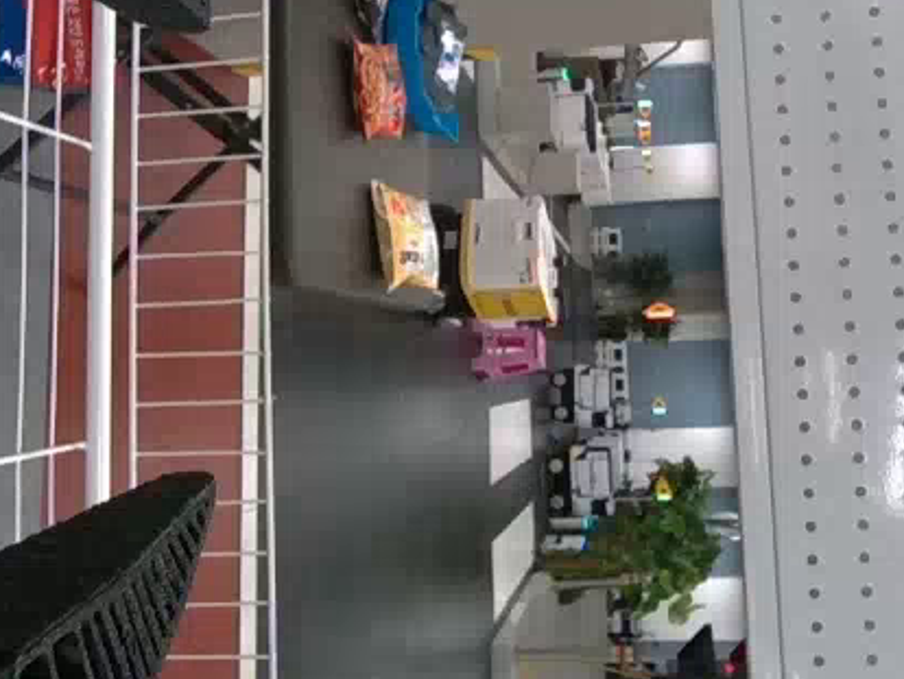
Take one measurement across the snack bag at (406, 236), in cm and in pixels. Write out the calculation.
Physical size ≈ 16.4 cm
Opposite edges: (400, 193), (414, 284)
Apparent size = √((414 − 400)² + (284 − 193)²) = 92 px
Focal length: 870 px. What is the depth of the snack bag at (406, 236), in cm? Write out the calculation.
Distance = focal length × physical size / apparent size = 870 × 16.4 / 92 = 155.1 cm
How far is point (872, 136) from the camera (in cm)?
43.2
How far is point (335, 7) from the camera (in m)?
1.352
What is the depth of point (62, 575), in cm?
12.3
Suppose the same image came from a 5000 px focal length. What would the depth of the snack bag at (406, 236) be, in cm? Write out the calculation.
Distance = focal length × physical size / apparent size = 5000 × 16.4 / 92 = 891.3 cm
